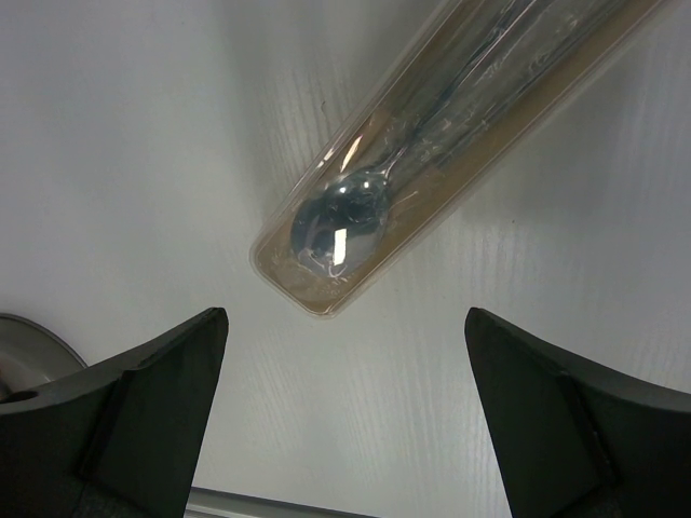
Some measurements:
How far away from the viewer does point (524,309) sit? Spell it out.
=> Nineteen centimetres.
Out of point (268,376) and point (381,44), which is closer in?
=> Point (381,44).
camera to point (446,28) distance pls
Spell it out.
=> Fourteen centimetres.
please estimate depth for point (493,79)
Spell it out.
=> Fourteen centimetres.
depth of point (393,341)
Spell it out.
=> Twenty-two centimetres.
